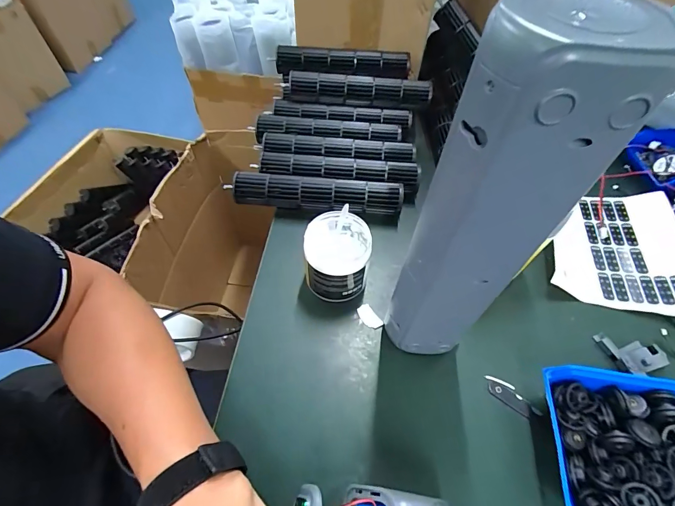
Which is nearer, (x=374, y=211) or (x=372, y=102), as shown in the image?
(x=374, y=211)

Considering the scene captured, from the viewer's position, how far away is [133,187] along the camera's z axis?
4.587ft

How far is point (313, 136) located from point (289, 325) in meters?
0.295

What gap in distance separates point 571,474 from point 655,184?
453 millimetres

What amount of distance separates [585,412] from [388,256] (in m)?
0.248

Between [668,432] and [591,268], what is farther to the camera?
[591,268]

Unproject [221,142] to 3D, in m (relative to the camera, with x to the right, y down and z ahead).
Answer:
(-0.326, -0.311, 0.980)

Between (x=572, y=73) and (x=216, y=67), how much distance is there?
4.098 feet

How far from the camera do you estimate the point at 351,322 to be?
39.8 cm

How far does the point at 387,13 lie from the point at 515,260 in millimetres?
548

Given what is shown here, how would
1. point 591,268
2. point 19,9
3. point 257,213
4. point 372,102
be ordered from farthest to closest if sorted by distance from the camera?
1. point 19,9
2. point 257,213
3. point 372,102
4. point 591,268

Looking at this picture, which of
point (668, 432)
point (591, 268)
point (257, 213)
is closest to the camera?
point (668, 432)

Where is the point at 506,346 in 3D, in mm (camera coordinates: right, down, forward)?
(188, 104, 385)

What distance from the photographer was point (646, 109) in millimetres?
140

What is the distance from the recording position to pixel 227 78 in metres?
1.115

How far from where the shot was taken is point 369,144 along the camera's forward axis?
52.7 centimetres

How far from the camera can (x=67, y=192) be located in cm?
130.9

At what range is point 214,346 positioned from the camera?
29.08 inches

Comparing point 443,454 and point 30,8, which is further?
point 30,8

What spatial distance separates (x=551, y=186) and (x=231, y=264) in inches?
47.76

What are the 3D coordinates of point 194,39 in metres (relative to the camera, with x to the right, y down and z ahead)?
(-0.429, -0.643, 1.046)

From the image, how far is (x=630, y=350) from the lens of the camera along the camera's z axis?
0.369 metres

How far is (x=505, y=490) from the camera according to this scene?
1.010 ft
